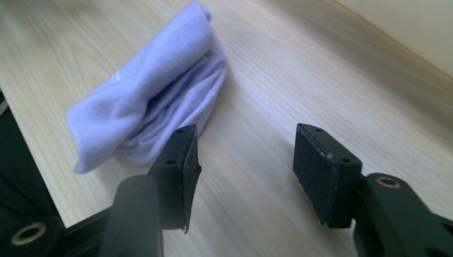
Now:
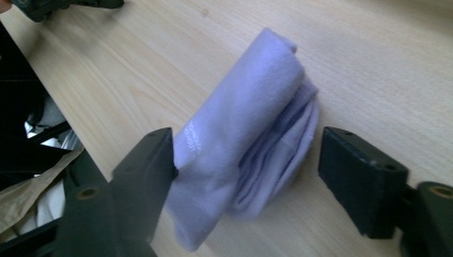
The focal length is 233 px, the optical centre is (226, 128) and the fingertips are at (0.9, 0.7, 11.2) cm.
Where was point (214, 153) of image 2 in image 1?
[126, 81]
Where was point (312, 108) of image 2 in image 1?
[219, 73]
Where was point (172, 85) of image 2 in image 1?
[114, 48]
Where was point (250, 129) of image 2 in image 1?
[159, 67]
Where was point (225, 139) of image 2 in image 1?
[138, 72]
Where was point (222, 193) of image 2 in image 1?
[125, 121]
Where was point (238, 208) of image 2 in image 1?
[142, 146]
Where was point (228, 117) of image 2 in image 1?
[144, 56]
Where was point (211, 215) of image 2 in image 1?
[109, 138]
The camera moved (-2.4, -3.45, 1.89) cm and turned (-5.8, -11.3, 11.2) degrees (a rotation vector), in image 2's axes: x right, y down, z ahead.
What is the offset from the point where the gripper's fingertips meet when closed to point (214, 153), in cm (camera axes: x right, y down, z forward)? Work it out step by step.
In image 1: (126, 81)
Lens distortion: small
Without the rotation = (126, 81) rotated by (5.8, 11.3, -11.2) degrees = (166, 75)
Shift in y = 75 - 153 = -78 px
Pixels from centre = 75 - 128 = -53 px
Depth = (focal length * move down - pixels from centre * move ahead) / shift = (233 * (-3.45) - (-53) * 1.89) / (-78) = (-803.85 - (-100.17)) / (-78) = -703.68 / (-78) = 9.0 cm
Right of the camera = (x - centre x) * depth / focal length = (214 - 226) * 9.0 / 233 = -0.5 cm
Down from the camera = (y - centre y) * depth / focal length = (153 - 128) * 9.0 / 233 = 1.0 cm
From the fingertips = (right, down, depth) - fingertips = (-0.5, 1.0, 9.0) - (0.9, 0.7, 11.2) = (-1.4, 0.3, -2.2) cm
Would closing now pinch that exact spot? yes
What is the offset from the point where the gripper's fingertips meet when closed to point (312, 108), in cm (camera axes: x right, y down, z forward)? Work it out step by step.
In image 1: (219, 73)
Lens distortion: small
Without the rotation = (219, 73) rotated by (5.8, 11.3, -11.2) degrees = (252, 45)
Shift in y = 45 - 108 = -63 px
Pixels from centre = 45 - 128 = -83 px
Depth = (focal length * move down - pixels from centre * move ahead) / shift = (233 * (-3.45) - (-83) * 1.89) / (-63) = (-803.85 - (-156.87)) / (-63) = -646.98 / (-63) = 10.3 cm
Right of the camera = (x - centre x) * depth / focal length = (312 - 226) * 10.3 / 233 = 3.8 cm
Down from the camera = (y - centre y) * depth / focal length = (108 - 128) * 10.3 / 233 = -0.9 cm
From the fingertips = (right, down, depth) - fingertips = (3.8, -0.9, 10.3) - (0.9, 0.7, 11.2) = (2.9, -1.6, -0.9) cm
Would closing now pinch that exact spot? maybe
